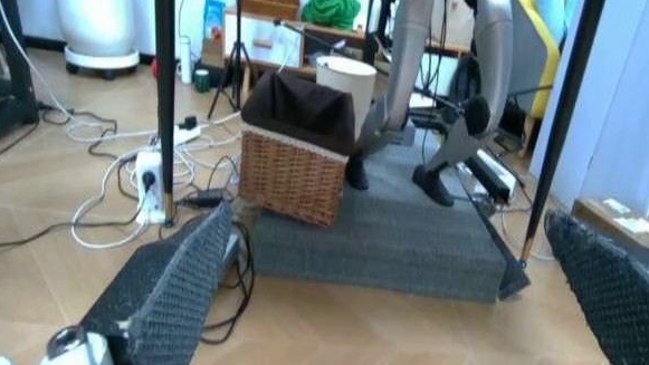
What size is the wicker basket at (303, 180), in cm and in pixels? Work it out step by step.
True span ≈ 28.2 cm
Opposite edges: (243, 161), (339, 192)
Span in the image = √((339 - 243)² + (192 - 161)²) = 101 px
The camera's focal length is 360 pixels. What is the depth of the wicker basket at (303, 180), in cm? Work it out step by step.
Distance = focal length · true span / span in the image = 360 · 28.2 / 101 = 100.5 cm
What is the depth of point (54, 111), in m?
1.73
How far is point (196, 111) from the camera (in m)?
2.04
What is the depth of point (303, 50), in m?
2.30
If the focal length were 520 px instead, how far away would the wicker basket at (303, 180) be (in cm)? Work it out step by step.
Distance = focal length · true span / span in the image = 520 · 28.2 / 101 = 145.2 cm
